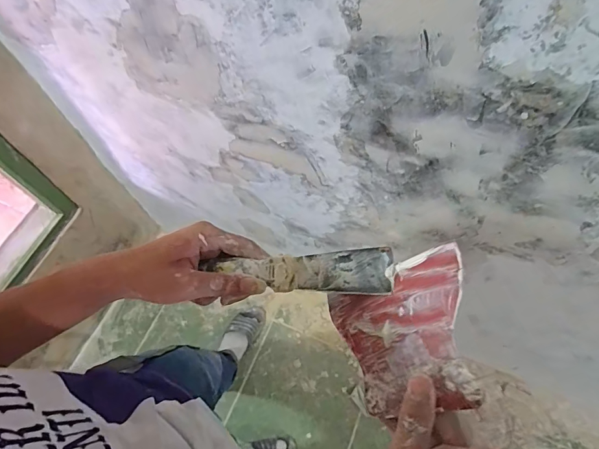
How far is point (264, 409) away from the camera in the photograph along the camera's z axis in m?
1.350

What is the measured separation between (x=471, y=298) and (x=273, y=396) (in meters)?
0.788

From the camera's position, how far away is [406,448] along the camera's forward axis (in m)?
0.247

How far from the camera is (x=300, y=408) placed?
53.43 inches

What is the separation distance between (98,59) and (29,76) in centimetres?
30.1

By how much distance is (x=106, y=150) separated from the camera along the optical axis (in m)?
1.074

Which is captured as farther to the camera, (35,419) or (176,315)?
(176,315)

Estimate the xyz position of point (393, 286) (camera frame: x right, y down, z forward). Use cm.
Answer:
(7.1, 4.7, 29.8)

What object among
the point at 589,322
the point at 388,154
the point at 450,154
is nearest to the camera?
the point at 450,154

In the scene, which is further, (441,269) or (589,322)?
(589,322)

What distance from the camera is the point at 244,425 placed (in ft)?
4.356

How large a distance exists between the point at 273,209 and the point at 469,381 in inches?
30.62

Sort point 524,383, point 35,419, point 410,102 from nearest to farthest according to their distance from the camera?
point 35,419
point 410,102
point 524,383

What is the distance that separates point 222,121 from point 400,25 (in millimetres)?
399

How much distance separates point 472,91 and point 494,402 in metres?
0.345

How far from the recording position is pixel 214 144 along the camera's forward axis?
81.3 cm

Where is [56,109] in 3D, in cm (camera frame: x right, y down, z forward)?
(-58.6, -27.9, 95.3)

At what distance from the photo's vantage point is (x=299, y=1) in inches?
17.39

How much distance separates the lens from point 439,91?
470 mm

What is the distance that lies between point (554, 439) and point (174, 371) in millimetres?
1348

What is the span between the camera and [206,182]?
3.344 feet

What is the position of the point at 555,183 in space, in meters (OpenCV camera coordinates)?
(0.339, -0.054, 0.521)
